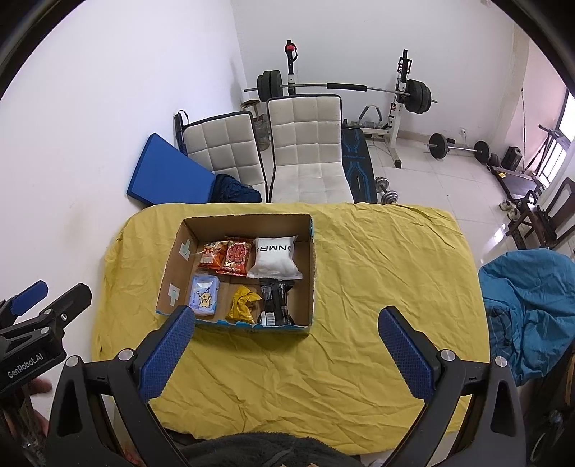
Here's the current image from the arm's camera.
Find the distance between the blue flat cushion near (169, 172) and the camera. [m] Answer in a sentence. The distance from the camera to the blue flat cushion near (169, 172) is 0.82 metres.
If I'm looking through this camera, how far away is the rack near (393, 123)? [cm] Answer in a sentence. The distance from the camera to the rack near (393, 123) is 174 centimetres.
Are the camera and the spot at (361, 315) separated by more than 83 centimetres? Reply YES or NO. NO.
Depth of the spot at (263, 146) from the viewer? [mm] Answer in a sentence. The camera sees the spot at (263, 146) at a depth of 2100 millimetres.
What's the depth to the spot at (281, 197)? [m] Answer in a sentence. The spot at (281, 197) is at a depth of 1.11 metres.
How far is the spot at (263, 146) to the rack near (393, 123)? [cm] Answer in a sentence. A string stretched from the spot at (263, 146) to the rack near (393, 123) would measure 134 centimetres.
